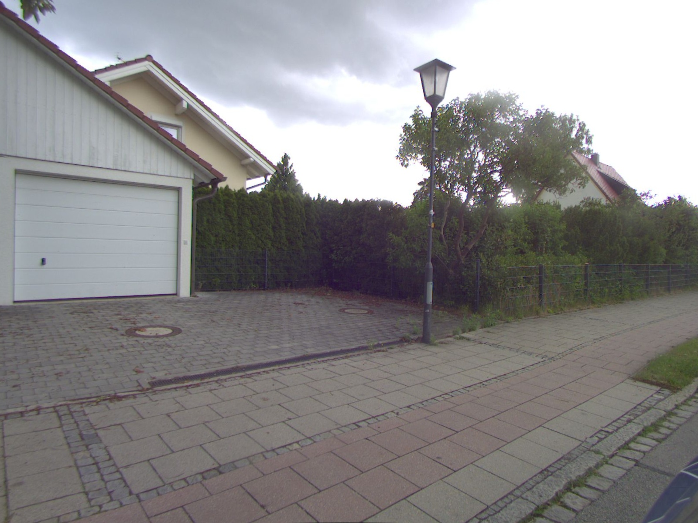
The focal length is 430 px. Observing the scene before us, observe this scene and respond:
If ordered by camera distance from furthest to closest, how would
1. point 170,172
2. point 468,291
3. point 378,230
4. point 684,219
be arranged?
point 684,219, point 378,230, point 468,291, point 170,172

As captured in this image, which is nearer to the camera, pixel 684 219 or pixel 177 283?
pixel 177 283

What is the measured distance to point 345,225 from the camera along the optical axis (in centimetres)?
1288

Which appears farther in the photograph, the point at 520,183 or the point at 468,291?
the point at 468,291

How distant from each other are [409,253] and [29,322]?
275 inches

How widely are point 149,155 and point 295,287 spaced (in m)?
5.44

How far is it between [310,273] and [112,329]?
287 inches

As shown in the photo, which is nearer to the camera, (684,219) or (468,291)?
(468,291)

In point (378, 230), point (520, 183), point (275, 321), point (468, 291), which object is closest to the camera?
point (275, 321)

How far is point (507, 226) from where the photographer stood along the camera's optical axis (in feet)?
36.7

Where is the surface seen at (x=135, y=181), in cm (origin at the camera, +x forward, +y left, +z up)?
(873, 433, 156)

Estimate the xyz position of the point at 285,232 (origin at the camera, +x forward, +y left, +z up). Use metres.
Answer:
(12.57, 1.86, 0.82)

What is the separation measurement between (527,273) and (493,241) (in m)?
1.12

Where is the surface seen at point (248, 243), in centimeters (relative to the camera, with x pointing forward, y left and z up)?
(1180, 273, 48)

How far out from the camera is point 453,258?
35.8 feet

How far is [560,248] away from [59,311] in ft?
41.3

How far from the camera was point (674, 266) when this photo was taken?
1860 cm

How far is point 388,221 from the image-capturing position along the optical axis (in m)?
11.7

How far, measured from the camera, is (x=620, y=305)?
11317 mm

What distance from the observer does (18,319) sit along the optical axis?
6.47 m

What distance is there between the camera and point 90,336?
19.1 feet

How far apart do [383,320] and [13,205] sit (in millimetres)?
6767

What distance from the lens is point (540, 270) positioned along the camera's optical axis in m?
10.2
